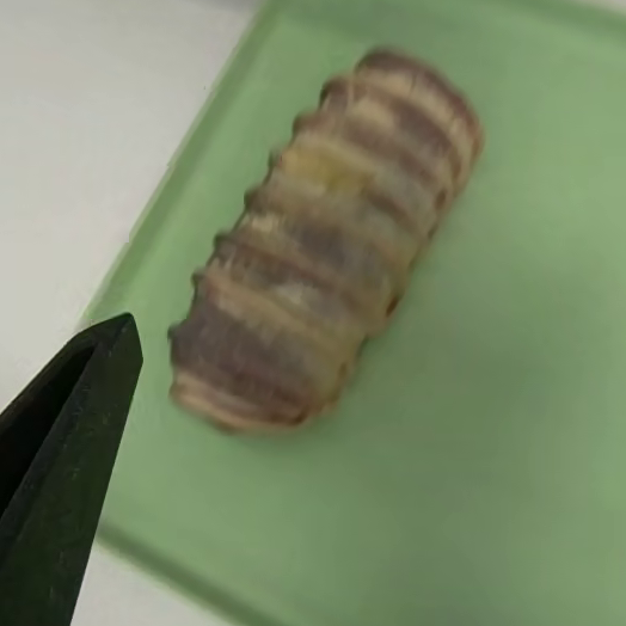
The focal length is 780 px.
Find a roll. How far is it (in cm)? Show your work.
Location: (327, 234)
Opposite edges: (209, 421), (439, 73)
Apparent size = √((439 - 209)² + (421 - 73)²) = 417 px
Physical size ≈ 14.9 cm
Depth = focal length × physical size / apparent size = 780 × 14.9 / 417 = 27.9 cm
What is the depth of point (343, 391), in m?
0.29
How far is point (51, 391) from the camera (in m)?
0.10
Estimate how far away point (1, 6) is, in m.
0.37
